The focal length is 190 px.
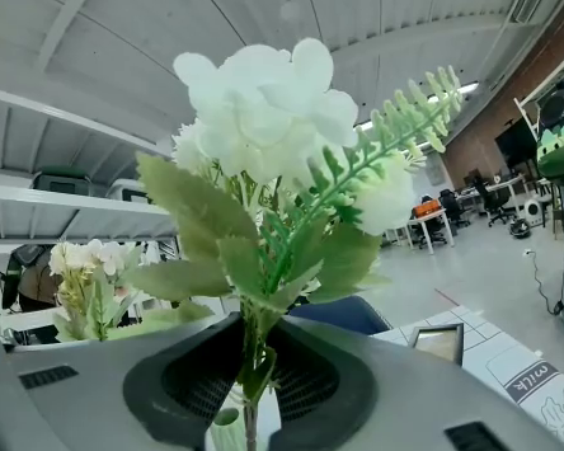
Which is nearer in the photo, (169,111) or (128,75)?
(128,75)

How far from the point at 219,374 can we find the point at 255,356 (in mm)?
24

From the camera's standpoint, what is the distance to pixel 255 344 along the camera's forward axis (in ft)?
0.316

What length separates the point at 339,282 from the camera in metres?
0.109

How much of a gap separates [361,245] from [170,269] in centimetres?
10.7

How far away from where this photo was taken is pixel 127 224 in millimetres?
935

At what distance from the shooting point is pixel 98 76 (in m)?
0.972

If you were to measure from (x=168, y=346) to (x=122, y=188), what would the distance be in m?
1.239

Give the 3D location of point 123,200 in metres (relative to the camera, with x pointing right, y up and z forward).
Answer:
(-0.902, 0.143, 0.873)

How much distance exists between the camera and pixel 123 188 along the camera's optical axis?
89.5cm

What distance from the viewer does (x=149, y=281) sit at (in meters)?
0.091

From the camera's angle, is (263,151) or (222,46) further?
(222,46)

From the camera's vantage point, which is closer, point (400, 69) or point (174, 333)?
point (174, 333)

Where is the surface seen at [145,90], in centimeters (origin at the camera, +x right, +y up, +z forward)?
(-135.4, 139.2, 139.9)

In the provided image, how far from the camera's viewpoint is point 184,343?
2.52 inches

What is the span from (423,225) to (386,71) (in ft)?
9.010

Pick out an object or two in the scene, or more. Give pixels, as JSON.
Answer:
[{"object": "vase", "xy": [231, 440]}]

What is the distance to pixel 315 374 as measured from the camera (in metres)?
0.067
